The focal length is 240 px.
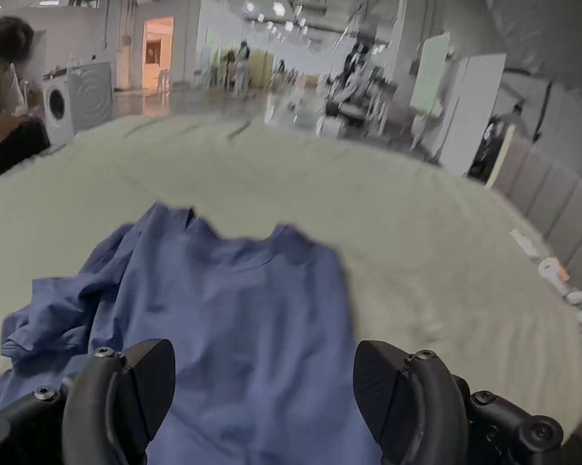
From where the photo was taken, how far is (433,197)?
666 mm

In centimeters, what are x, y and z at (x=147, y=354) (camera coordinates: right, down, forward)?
(-5.4, 4.7, 7.3)

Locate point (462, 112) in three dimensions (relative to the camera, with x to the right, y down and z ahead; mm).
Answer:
(2336, -1584, 2462)

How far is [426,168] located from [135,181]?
1.053 m

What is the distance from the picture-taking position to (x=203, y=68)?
5162 mm

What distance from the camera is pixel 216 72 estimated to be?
518.8 cm

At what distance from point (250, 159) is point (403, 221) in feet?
1.320

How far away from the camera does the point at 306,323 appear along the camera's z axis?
23.8 centimetres

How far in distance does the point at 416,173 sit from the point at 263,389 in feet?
2.905

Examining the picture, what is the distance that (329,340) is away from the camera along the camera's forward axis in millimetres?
227

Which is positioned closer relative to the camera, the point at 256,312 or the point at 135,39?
the point at 256,312

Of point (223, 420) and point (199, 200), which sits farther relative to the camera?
point (199, 200)

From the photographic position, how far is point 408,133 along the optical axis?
4364 mm

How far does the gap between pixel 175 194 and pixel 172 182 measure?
5.0cm

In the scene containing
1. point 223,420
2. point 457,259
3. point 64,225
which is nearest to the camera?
point 223,420

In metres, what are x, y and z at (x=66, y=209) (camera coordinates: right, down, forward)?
(-0.419, -0.045, 0.317)

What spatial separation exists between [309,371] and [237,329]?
80 millimetres

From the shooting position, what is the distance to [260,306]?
24.4cm

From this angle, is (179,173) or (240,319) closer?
(240,319)

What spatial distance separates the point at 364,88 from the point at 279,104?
1879 millimetres

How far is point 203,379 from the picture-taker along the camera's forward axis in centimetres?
17.7

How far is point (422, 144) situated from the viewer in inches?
146.89

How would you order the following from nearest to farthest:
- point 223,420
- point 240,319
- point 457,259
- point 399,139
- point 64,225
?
point 223,420 → point 240,319 → point 64,225 → point 457,259 → point 399,139
